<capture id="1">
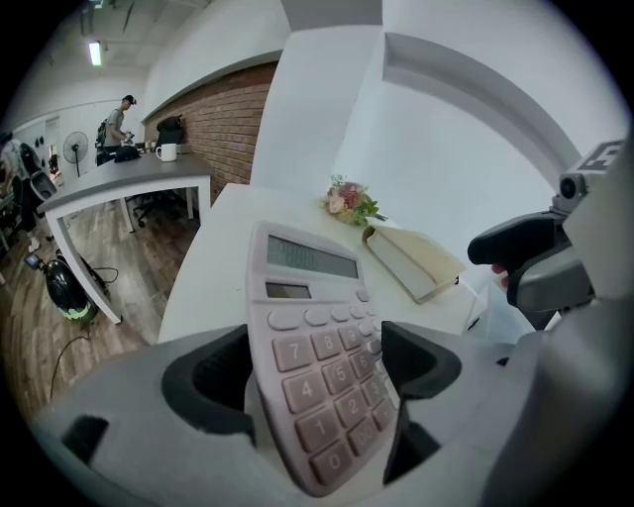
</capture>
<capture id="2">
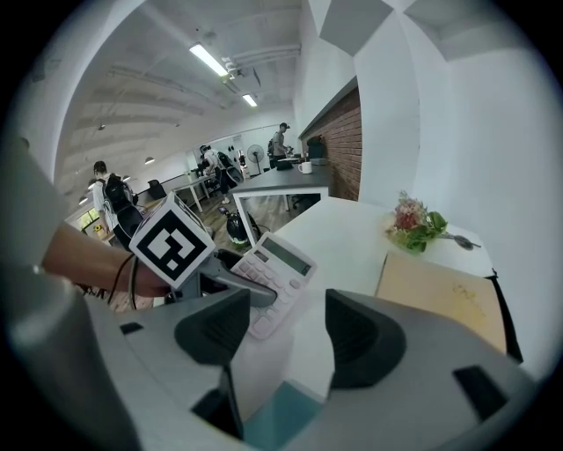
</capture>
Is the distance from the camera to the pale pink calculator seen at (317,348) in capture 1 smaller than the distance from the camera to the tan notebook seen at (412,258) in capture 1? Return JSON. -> {"estimate": true}
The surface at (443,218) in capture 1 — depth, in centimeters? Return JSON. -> {"estimate_cm": 50.5}
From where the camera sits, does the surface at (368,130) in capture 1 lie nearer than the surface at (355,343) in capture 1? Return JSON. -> {"estimate": false}
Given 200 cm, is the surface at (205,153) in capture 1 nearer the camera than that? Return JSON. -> {"estimate": true}
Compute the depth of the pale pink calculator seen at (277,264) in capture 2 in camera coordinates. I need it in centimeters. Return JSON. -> {"estimate_cm": 20.8}
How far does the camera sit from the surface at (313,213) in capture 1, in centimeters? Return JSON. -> {"estimate_cm": 35.0}
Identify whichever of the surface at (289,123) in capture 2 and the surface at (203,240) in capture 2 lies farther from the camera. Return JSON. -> {"estimate": "surface at (289,123) in capture 2"}
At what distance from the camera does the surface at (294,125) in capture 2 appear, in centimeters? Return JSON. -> {"estimate_cm": 415.2}
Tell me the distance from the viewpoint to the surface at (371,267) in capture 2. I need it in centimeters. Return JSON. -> {"estimate_cm": 22.4}
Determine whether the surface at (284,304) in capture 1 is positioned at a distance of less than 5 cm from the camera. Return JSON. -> {"estimate": false}
